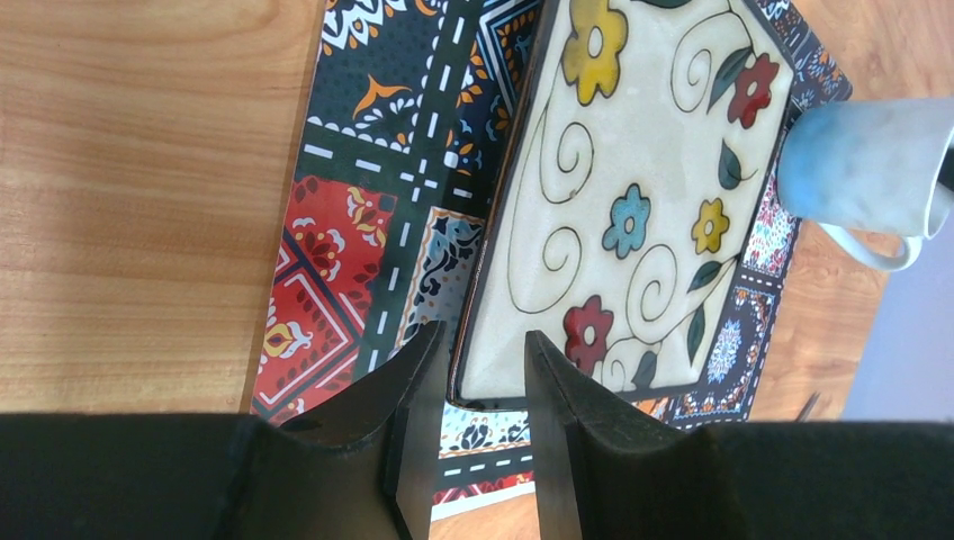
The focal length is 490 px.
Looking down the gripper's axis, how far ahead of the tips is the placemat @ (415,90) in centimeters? ~6.5 centimeters
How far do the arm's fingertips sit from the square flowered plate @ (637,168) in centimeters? ~12.8 centimeters
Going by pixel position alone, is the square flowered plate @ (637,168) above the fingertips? yes
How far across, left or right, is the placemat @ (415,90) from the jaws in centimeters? 2.3 centimeters to the left
